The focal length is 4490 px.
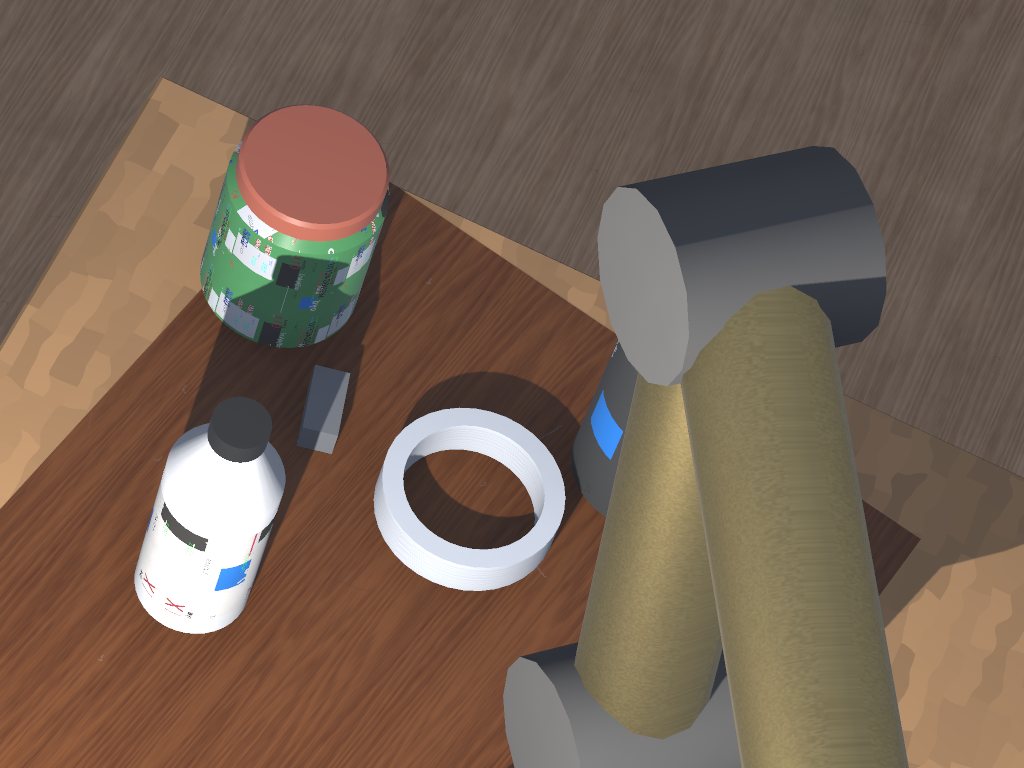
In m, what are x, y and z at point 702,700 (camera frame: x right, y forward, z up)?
(0.087, 2.059, -0.145)

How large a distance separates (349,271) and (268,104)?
1.202 m

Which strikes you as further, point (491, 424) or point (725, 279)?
point (491, 424)

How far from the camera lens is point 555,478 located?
2.370m

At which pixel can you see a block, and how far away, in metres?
(323,409), 2.369 metres

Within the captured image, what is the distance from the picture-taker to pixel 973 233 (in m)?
3.625

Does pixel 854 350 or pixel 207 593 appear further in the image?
pixel 854 350

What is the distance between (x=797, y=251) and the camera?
6.069 ft

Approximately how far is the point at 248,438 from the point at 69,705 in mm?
183

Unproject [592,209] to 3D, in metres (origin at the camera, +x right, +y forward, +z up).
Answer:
(0.064, 3.555, 0.138)

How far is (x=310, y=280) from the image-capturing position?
2347 mm

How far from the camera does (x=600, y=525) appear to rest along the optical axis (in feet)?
7.838

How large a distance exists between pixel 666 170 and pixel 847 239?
68.40 inches

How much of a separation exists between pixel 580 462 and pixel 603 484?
22 millimetres

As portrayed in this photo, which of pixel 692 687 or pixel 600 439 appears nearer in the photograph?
pixel 692 687

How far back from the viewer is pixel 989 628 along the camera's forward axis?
2.407m

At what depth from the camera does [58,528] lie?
7.598 feet

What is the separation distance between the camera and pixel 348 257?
234.1 centimetres
